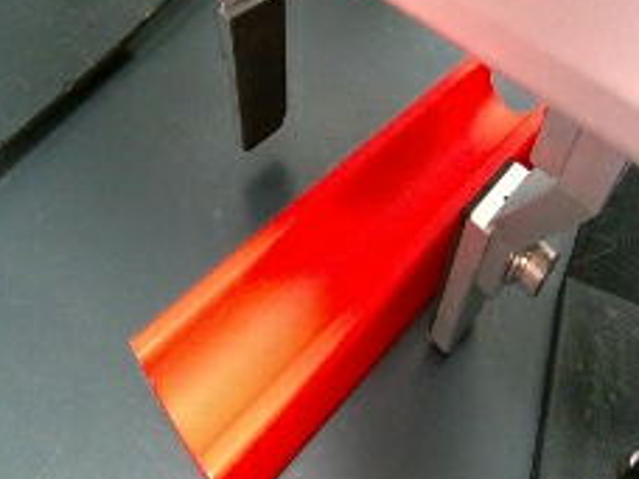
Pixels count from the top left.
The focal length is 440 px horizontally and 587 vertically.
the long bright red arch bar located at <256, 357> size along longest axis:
14.7 centimeters
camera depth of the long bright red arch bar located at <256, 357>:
11.8 centimeters
